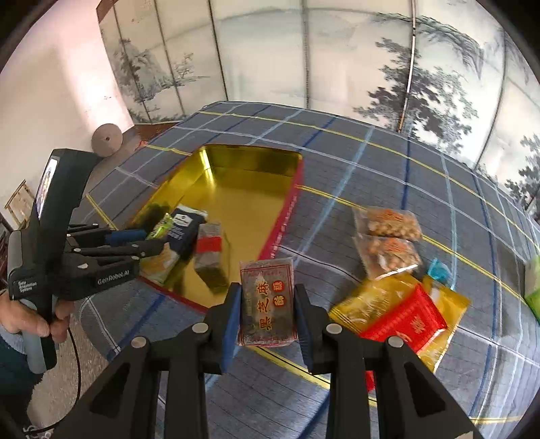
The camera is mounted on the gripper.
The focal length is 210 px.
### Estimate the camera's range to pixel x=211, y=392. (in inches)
5.7

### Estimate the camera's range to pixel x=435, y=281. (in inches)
6.6

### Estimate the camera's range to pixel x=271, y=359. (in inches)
6.5

